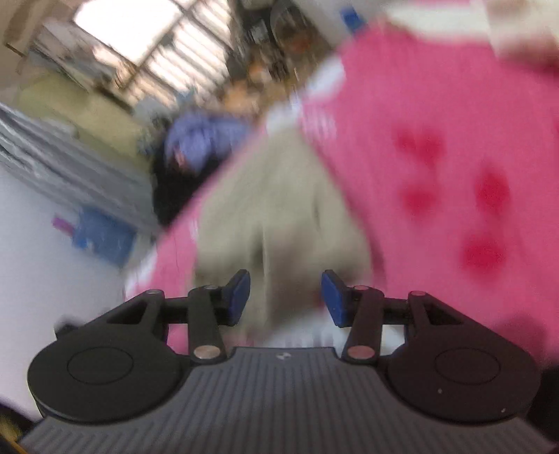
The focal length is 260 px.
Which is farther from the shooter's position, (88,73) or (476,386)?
(88,73)

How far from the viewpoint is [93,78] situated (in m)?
1.38

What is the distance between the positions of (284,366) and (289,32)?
6.236 ft

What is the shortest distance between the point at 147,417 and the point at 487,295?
0.24m

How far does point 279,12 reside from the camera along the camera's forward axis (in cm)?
125.9

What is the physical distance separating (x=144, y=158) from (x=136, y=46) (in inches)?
63.49

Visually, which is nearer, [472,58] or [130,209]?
[472,58]

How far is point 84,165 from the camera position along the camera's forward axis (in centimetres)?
111.4

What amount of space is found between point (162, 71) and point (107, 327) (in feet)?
10.10

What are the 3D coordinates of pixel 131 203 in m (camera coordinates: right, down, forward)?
(-0.882, -0.104, 1.302)

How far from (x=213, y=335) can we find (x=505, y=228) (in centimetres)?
24.4

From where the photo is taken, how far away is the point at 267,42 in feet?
4.87

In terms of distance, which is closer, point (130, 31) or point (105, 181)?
point (105, 181)

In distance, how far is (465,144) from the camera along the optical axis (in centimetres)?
22.9

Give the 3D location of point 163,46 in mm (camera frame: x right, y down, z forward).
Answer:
(-1299, -1876, 2063)

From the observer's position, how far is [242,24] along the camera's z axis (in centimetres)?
134.8

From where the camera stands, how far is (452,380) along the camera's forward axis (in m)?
0.04

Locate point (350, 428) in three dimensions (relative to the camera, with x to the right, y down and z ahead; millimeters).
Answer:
(12, 38, 36)

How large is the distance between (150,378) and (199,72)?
120.81 inches

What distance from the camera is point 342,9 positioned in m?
1.02

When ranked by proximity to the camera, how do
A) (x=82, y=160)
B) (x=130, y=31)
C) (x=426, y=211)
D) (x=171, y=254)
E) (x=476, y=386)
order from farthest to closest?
(x=130, y=31), (x=82, y=160), (x=171, y=254), (x=426, y=211), (x=476, y=386)

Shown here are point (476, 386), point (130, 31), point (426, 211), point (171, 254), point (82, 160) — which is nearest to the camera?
point (476, 386)

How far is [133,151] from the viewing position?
1.60 meters
